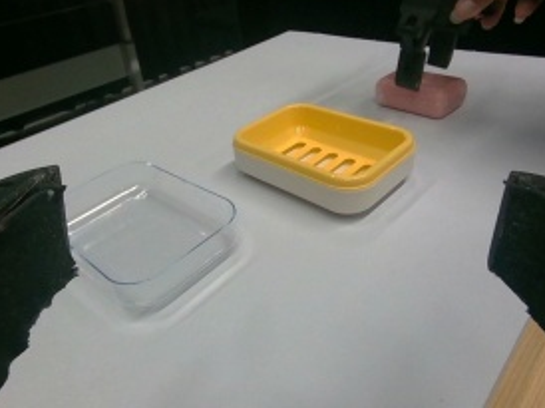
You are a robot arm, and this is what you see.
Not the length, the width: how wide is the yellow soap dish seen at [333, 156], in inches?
5.4 inches
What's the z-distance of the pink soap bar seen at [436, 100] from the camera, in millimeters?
415 millimeters
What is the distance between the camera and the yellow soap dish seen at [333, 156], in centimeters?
36.9 centimeters
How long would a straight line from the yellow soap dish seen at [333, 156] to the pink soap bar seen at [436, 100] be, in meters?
0.131 meters
